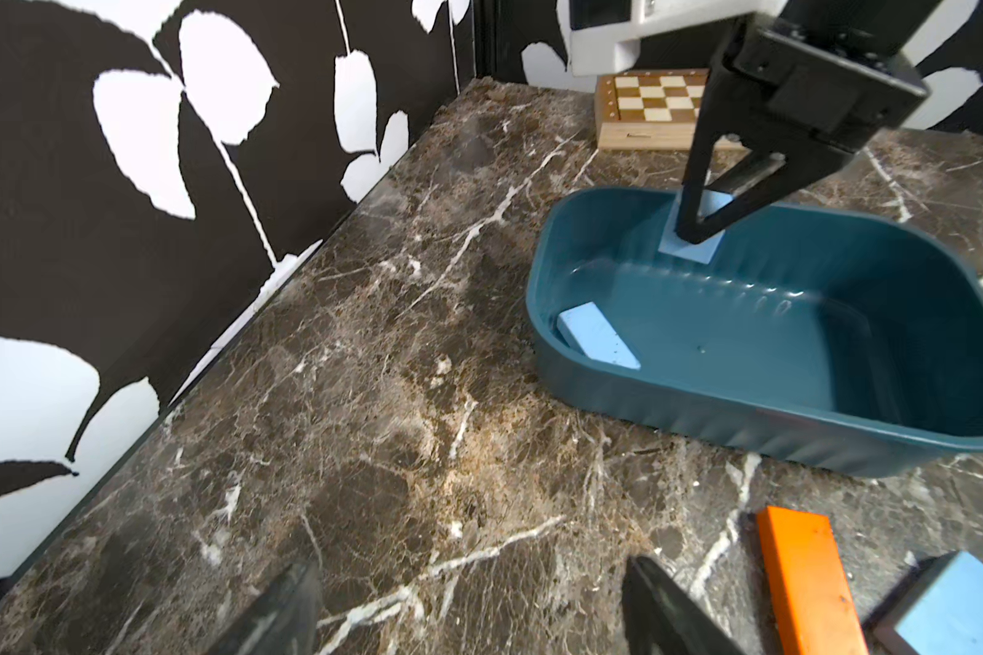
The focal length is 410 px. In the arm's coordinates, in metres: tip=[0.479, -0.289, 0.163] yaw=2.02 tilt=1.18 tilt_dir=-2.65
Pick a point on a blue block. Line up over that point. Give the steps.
Blue block: pixel (955, 622)
Going straight down, the gripper lands at: (493, 650)
Offset right in the picture ≈ 0.209 m
Offset up in the picture ≈ 0.006 m
Picture right, in the arm's axes = (cos(yaw), sin(yaw)) = (cos(2.02), sin(2.02)) = (-0.434, 0.901)
Picture up, in the arm's axes = (-sin(yaw), cos(yaw)) = (-0.901, -0.434)
Move = offset right * picture right + offset up * picture up = 0.209 * (-0.434, 0.901) + 0.006 * (-0.901, -0.434) = (-0.096, 0.186) m
Target = tip + move = (0.479, -0.289) + (-0.096, 0.186) = (0.383, -0.103) m
Distance to move = sqrt((-0.096)^2 + 0.186^2) = 0.209 m
Lined up already (within 0.02 m)? 0.209 >= 0.02, so no
